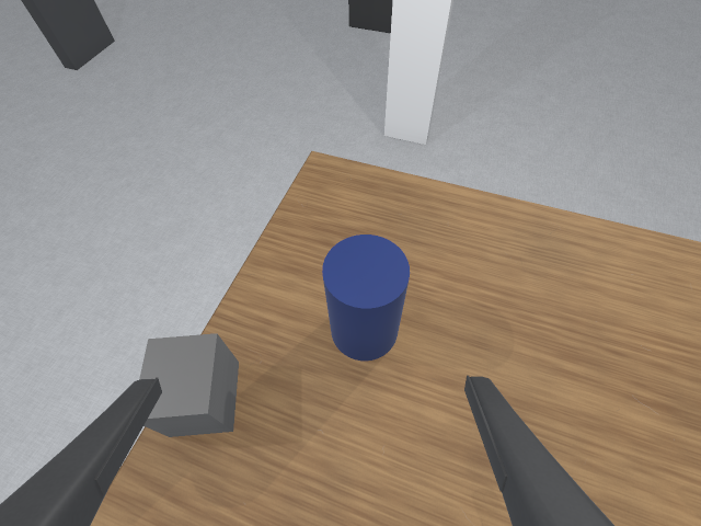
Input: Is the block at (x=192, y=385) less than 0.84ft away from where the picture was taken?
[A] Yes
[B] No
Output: [A] Yes
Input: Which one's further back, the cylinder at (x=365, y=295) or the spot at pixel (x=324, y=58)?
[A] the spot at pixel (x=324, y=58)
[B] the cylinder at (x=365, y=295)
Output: [A] the spot at pixel (x=324, y=58)
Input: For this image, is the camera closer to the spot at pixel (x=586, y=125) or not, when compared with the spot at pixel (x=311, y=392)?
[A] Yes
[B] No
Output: [B] No
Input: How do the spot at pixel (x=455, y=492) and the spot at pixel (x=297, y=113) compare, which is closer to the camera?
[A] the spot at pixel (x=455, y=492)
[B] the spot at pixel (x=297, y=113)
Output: [A] the spot at pixel (x=455, y=492)
